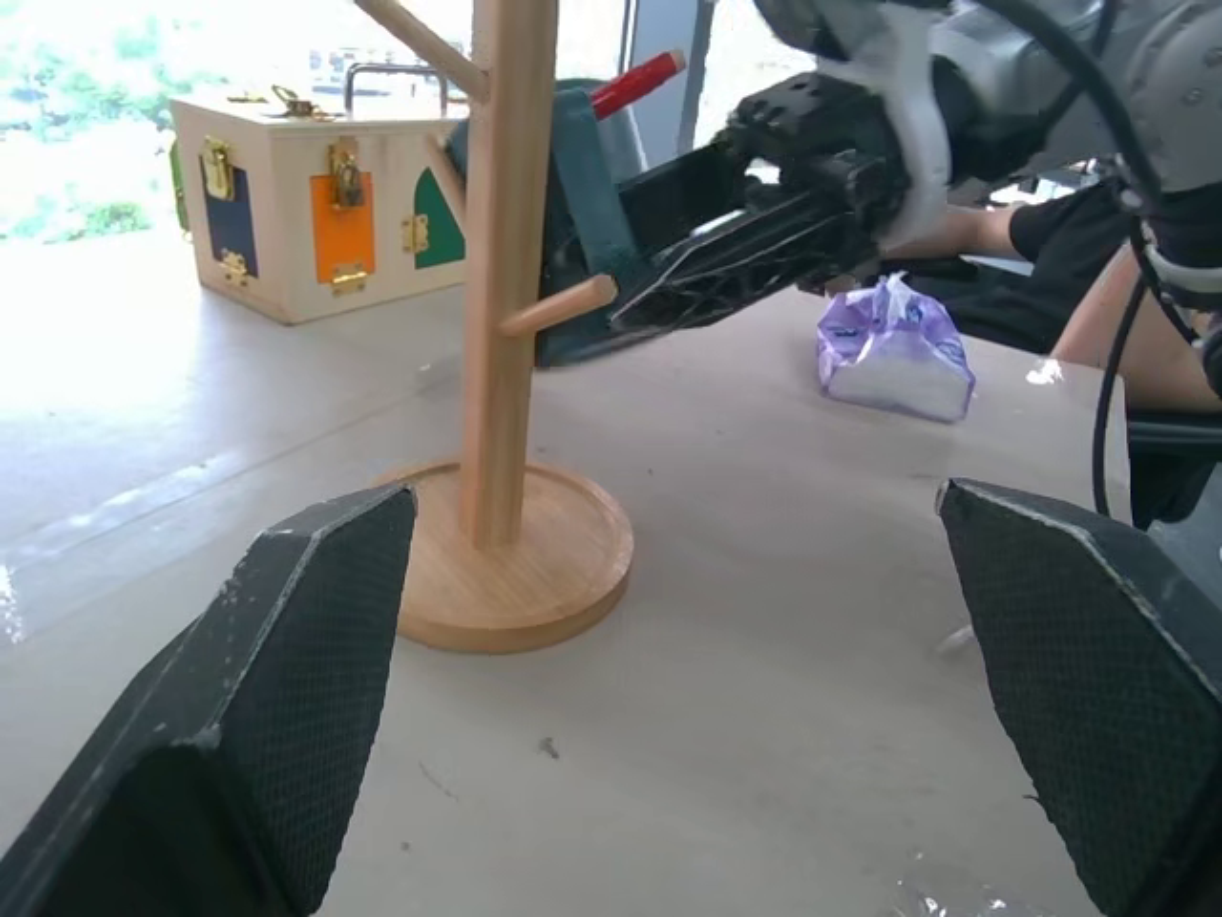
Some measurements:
(1) Tell me whether the wooden box at (308, 201) is left or right of the wooden mug tree in the image.
Solution: Left.
(2) quick one: does the wooden mug tree move right or left to get to the crumpled purple bag at (892, 350)?
Solution: Right.
(3) Would you say the wooden mug tree is closer to the viewer than the wooden box at (308, 201), or farther from the viewer?
Solution: Closer.
(4) with the wooden box at (308, 201) as reference, is the crumpled purple bag at (892, 350) up or down in the image
Solution: Down.
